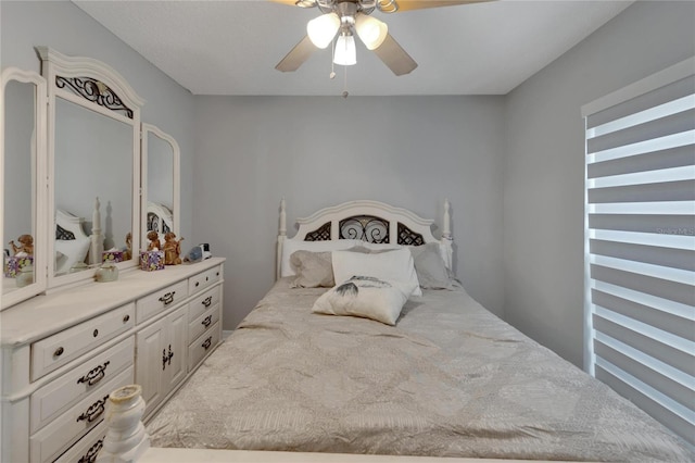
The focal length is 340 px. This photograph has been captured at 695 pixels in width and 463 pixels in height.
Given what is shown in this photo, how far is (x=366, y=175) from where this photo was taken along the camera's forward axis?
10.9ft

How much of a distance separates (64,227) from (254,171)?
1742 mm

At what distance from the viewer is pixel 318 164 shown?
3328 mm

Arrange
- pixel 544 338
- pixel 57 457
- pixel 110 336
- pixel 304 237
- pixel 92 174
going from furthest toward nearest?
1. pixel 304 237
2. pixel 544 338
3. pixel 92 174
4. pixel 110 336
5. pixel 57 457

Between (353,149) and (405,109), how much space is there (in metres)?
0.63

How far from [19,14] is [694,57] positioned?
119 inches

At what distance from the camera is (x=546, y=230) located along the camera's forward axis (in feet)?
8.71

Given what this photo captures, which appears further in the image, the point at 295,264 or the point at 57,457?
the point at 295,264

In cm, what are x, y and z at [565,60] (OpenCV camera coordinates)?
(153, -120, 241)

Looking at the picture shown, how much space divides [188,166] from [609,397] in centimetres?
342

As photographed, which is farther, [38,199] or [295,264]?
[295,264]

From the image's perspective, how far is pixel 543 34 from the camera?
2166 millimetres

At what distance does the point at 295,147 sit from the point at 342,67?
93cm

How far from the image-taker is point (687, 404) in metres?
1.56

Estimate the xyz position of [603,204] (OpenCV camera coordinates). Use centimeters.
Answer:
(155, -16, 207)

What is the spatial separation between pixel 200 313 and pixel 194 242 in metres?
1.04

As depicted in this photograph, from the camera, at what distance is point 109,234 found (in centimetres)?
214

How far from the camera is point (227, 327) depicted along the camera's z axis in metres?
3.38

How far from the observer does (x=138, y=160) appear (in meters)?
2.42

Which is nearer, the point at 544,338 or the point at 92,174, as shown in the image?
the point at 92,174

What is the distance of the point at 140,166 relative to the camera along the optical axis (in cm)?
247

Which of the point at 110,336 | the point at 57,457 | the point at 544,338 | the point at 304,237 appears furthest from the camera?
the point at 304,237

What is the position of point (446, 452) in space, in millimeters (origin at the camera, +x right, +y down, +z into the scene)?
(259, 575, 891)
